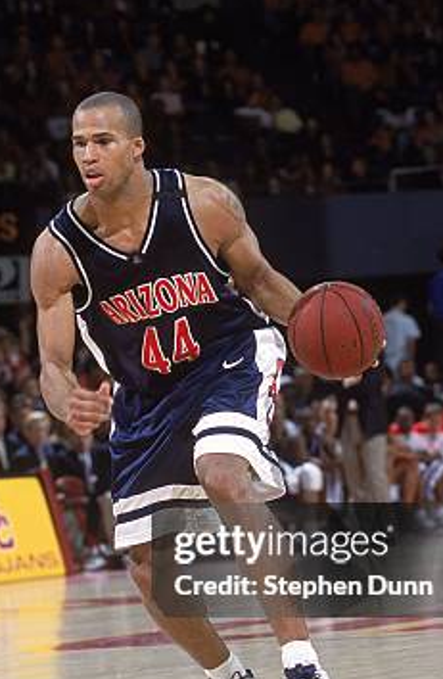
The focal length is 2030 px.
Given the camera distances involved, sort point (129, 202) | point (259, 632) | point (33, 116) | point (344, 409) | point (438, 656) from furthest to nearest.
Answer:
point (33, 116), point (344, 409), point (259, 632), point (438, 656), point (129, 202)

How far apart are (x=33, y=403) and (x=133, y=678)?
32.8 ft

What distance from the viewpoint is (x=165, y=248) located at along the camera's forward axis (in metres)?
7.02

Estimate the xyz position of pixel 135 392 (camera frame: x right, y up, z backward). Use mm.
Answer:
(-304, -186, -7132)

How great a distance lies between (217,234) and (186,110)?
19.5 m

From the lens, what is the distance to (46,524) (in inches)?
707

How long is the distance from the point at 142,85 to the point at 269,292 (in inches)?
753

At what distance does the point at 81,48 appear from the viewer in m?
26.3

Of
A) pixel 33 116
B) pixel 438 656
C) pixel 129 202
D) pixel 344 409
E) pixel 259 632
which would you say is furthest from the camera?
pixel 33 116

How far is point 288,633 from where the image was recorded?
6.61 meters

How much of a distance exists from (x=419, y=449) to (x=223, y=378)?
12.3 m

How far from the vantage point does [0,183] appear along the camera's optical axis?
22762 millimetres

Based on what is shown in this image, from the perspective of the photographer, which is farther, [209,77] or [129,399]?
[209,77]

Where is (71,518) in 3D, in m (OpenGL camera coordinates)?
(-1.36, -1.63, -18.44)

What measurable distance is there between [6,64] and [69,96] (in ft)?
3.29

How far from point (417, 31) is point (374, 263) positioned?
15.9 ft

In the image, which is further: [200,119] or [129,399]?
[200,119]

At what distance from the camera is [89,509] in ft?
59.9

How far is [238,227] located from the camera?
7.10 m

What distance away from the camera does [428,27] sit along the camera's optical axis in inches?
1141

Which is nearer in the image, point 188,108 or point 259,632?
point 259,632

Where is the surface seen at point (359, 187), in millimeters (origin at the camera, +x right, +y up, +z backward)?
(1743, 1924, -25567)

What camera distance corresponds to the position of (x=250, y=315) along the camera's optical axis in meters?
7.19
